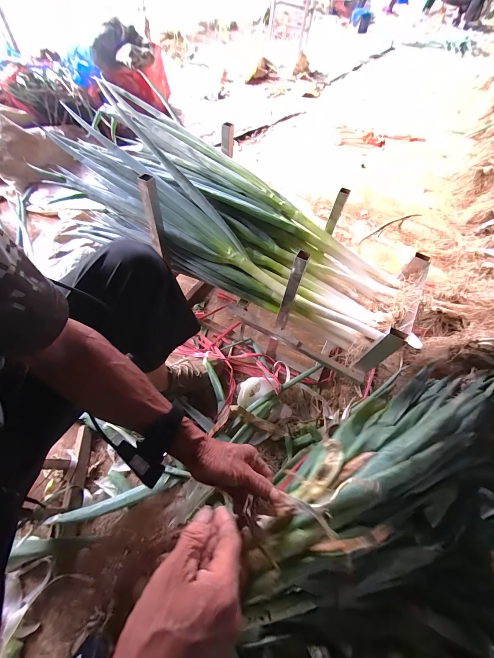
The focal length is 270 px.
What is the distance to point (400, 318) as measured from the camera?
2.116 feet

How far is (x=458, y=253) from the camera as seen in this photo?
1.172 m

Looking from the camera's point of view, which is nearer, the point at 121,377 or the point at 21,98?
the point at 121,377

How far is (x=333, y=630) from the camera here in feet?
1.643

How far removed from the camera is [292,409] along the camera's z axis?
2.625ft

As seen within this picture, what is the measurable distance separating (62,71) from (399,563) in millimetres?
2178

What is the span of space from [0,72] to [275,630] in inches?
87.03

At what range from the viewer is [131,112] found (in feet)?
2.377

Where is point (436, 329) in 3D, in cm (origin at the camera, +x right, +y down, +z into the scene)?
(68.0, 0.1, 98.2)

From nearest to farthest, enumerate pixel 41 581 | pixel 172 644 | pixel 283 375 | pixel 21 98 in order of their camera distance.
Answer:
pixel 172 644
pixel 41 581
pixel 283 375
pixel 21 98

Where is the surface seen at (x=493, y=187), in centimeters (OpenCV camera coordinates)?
(125.1, -72.1, 138.6)

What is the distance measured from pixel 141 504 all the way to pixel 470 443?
78.8 cm

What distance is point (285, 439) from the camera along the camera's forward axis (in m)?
0.732

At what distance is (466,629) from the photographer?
512 mm

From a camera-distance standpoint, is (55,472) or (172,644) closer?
(172,644)

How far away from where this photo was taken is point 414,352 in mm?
917

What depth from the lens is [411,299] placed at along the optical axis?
2.092ft

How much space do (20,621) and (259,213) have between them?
0.991 metres

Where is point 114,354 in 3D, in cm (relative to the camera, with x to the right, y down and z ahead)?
(-17.6, 3.4, 36.2)

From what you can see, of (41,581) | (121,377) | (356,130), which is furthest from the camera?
(356,130)

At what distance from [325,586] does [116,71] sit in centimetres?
234.0

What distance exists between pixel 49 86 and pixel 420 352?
78.23 inches

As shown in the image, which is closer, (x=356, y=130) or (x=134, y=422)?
(x=134, y=422)
